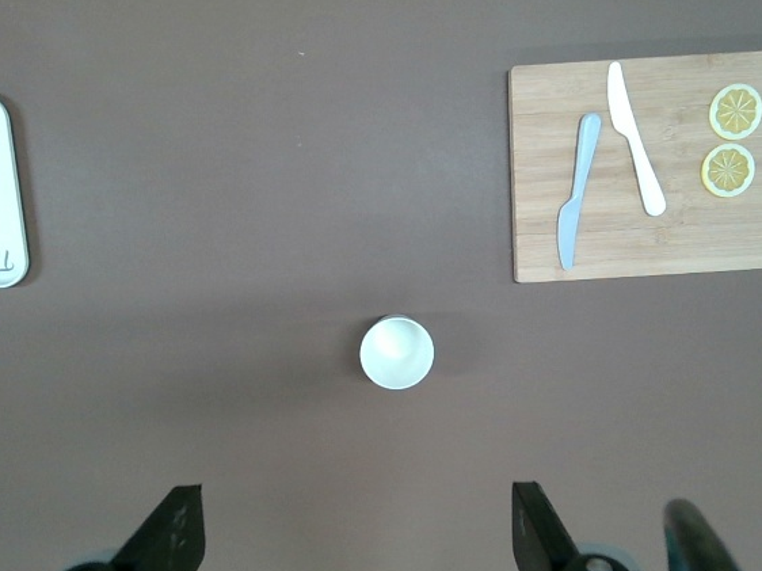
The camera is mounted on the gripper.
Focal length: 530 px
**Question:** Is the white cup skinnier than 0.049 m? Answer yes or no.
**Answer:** no

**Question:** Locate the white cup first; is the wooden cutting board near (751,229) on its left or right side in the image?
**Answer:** right

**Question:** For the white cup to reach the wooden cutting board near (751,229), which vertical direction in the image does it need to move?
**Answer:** up

